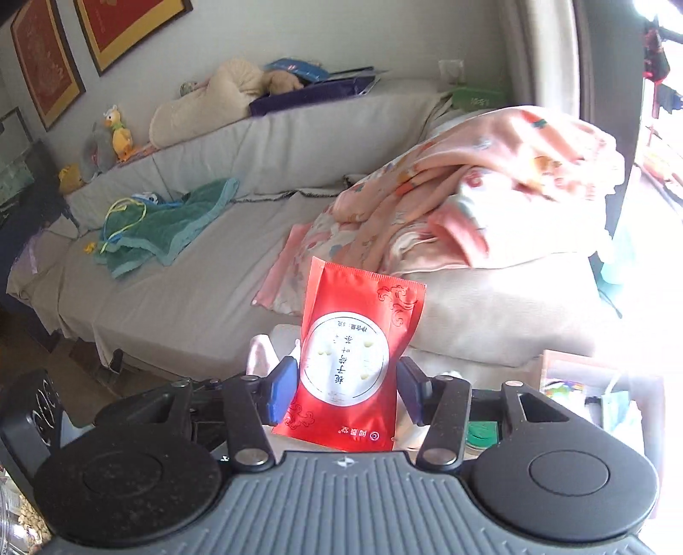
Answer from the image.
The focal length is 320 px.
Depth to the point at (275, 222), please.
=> 88.3 cm from the camera.
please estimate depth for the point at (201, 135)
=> 95.1 cm.
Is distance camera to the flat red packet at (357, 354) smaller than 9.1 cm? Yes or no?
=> no
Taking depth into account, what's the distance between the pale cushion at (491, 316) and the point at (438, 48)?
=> My estimate is 90.5 cm.
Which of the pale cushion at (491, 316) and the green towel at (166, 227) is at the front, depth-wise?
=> The pale cushion, it seems.
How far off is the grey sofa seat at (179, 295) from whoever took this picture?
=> Roughly 78.4 cm.
